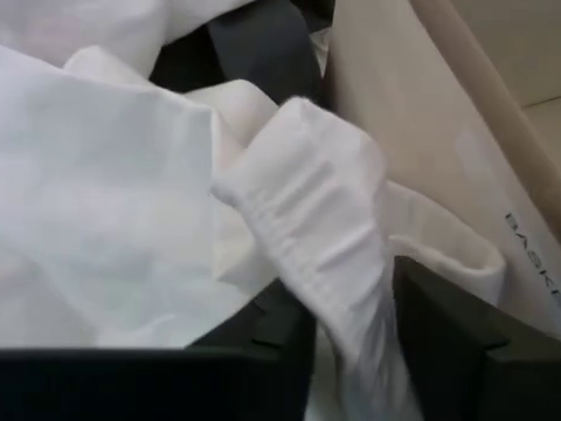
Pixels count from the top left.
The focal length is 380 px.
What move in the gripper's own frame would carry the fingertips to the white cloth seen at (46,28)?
Move the gripper 11.8 centimeters to the left, 7.0 centimeters up and 6.4 centimeters forward.

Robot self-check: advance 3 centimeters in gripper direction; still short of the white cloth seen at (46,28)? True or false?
True.

